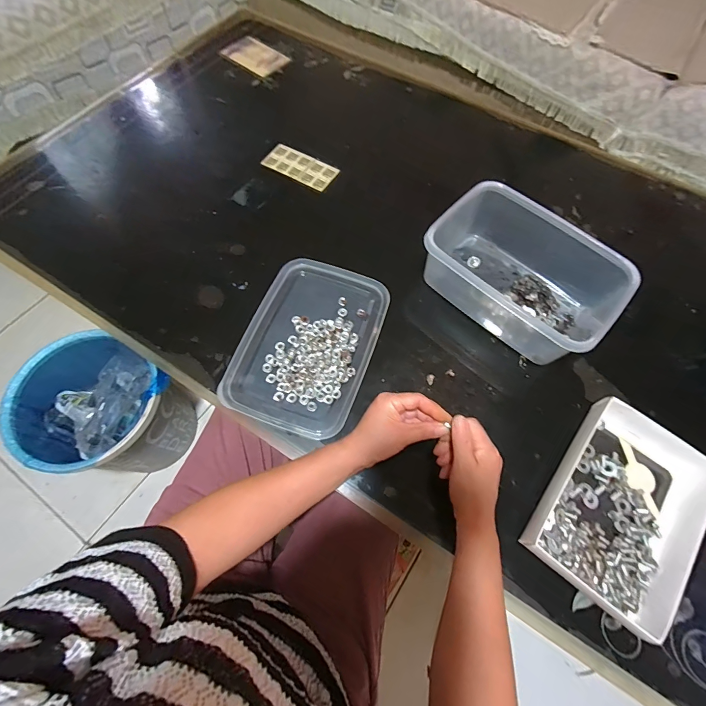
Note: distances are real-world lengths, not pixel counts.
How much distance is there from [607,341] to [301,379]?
630mm

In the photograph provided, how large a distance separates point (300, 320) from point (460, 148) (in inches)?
48.50

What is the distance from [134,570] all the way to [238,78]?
857 millimetres

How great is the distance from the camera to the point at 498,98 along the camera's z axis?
1110 mm

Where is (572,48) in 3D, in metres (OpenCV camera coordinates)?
(0.544, -0.755, 0.894)

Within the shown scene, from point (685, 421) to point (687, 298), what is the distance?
222 mm

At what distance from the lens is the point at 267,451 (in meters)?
0.520

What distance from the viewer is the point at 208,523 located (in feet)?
1.106

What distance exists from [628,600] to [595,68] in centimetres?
114.5

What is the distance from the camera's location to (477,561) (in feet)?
1.151

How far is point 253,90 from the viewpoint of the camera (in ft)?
2.330

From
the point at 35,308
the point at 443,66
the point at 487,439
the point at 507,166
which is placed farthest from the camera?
the point at 507,166

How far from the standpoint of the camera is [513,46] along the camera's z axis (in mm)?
959

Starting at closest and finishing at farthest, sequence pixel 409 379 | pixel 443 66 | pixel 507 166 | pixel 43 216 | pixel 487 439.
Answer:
pixel 487 439
pixel 409 379
pixel 43 216
pixel 443 66
pixel 507 166

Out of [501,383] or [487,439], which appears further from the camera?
[501,383]

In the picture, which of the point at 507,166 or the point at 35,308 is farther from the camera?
the point at 507,166

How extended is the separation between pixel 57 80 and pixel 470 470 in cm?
138.4

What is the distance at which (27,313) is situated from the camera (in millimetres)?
926

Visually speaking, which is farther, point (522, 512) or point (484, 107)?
point (484, 107)

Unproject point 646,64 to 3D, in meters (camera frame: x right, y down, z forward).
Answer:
(0.712, -0.699, 0.875)

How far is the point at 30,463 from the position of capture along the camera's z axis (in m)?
0.570

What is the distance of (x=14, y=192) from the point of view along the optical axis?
563 mm

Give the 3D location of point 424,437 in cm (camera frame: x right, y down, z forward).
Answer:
(7.9, 9.4, 40.1)
